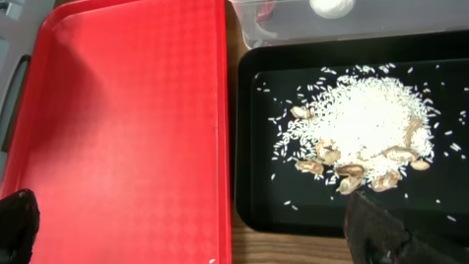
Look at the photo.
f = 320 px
1. How far is the red tray at pixel (118, 154) from the end of the gripper fingers?
approximately 316mm
2. How far is the black tray at pixel (466, 182) from the end of the gripper fingers?
approximately 310mm
